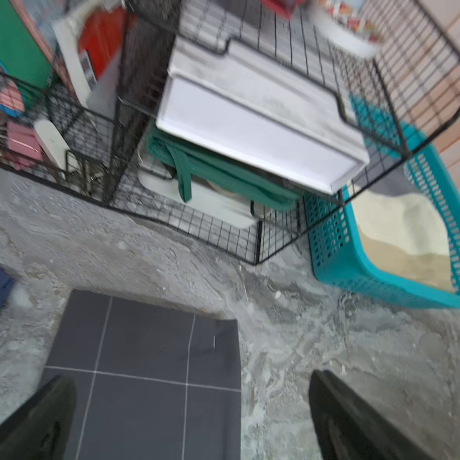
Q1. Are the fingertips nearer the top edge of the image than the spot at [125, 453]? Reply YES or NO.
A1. YES

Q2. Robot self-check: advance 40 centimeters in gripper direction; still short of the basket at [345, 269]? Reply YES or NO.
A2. NO

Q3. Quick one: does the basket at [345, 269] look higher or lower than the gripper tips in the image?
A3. Higher

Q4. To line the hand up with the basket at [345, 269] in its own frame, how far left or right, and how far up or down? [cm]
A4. Right: 19.0 centimeters, down: 9.5 centimeters

